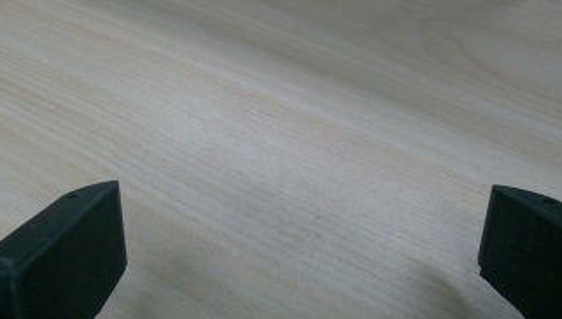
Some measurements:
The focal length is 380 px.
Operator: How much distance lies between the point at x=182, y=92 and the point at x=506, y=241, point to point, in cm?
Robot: 15 cm
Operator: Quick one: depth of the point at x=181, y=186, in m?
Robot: 0.15 m
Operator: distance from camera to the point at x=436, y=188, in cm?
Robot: 16 cm
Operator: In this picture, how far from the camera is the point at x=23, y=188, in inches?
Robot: 6 in
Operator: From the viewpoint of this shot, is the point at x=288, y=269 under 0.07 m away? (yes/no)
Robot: no
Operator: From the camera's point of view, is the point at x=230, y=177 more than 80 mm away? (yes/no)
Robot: yes
